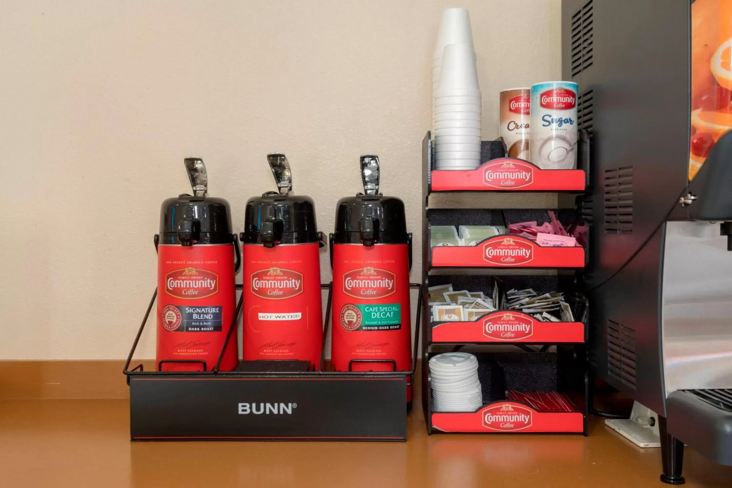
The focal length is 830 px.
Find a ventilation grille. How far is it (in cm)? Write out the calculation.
Location: (621, 353)
Opposite edges: (616, 322), (626, 385)
Apparent size = sqrt((626 - 616)**2 + (385 - 322)**2) = 64 px
True size ~ 11.2 cm
Distance from the camera = focal length * true size / apparent size = 830 * 11.2 / 64 = 145.2 cm
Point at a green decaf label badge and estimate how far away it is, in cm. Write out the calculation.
Location: (372, 317)
Opposite edges: (340, 317), (401, 317)
Apparent size = 401 - 340 = 61 px
True size ~ 11.5 cm
Distance from the camera = focal length * true size / apparent size = 830 * 11.5 / 61 = 156.5 cm
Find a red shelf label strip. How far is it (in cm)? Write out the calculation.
Location: (508, 178)
Opposite edges: (432, 178), (584, 178)
Apparent size = 584 - 432 = 152 px
True size ~ 27.4 cm
Distance from the camera = focal length * true size / apparent size = 830 * 27.4 / 152 = 149.6 cm
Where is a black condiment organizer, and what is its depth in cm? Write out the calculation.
Location: (564, 349)
Opposite edges: (483, 143), (527, 432)
Apparent size = sqrt((527 - 483)**2 + (432 - 143)**2) = 292 px
True size ~ 54.5 cm
Distance from the camera = focal length * true size / apparent size = 830 * 54.5 / 292 = 154.9 cm
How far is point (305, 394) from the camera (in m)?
1.481
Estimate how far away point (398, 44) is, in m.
1.741
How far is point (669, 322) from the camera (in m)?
1.299
